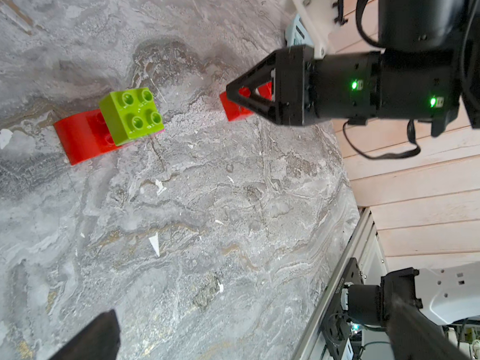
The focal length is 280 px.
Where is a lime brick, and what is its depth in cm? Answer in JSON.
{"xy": [132, 117], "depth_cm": 19.1}
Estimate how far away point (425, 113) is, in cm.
21.9
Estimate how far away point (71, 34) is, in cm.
23.1
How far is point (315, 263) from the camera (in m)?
0.470
